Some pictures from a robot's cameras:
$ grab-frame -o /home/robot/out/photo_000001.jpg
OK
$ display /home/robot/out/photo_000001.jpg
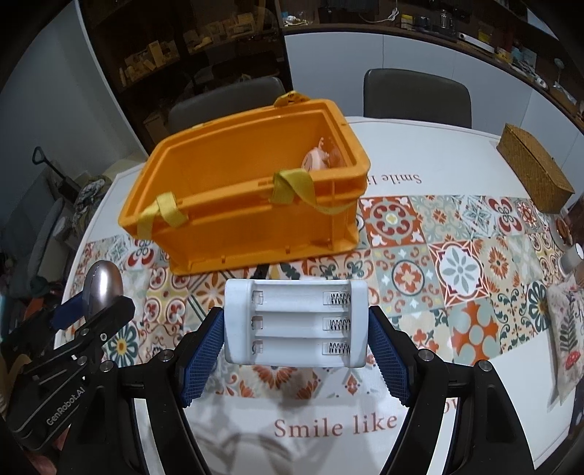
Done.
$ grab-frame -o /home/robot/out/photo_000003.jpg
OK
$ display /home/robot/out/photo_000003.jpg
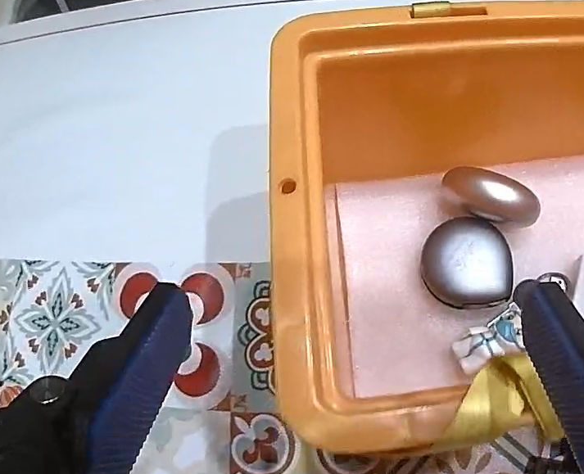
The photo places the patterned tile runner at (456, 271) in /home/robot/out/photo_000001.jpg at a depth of 273 millimetres.
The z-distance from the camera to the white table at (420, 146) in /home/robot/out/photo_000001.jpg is 428 millimetres.
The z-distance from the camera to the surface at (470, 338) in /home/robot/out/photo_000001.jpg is 222 millimetres.
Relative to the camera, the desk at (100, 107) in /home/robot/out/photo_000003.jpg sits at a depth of 427 millimetres.
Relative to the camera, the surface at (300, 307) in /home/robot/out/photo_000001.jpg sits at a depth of 114 millimetres.
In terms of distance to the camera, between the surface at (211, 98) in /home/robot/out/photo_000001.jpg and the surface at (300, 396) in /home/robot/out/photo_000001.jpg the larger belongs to the surface at (211, 98) in /home/robot/out/photo_000001.jpg.
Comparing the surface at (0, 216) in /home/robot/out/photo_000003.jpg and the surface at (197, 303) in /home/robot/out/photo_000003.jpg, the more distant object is the surface at (0, 216) in /home/robot/out/photo_000003.jpg.
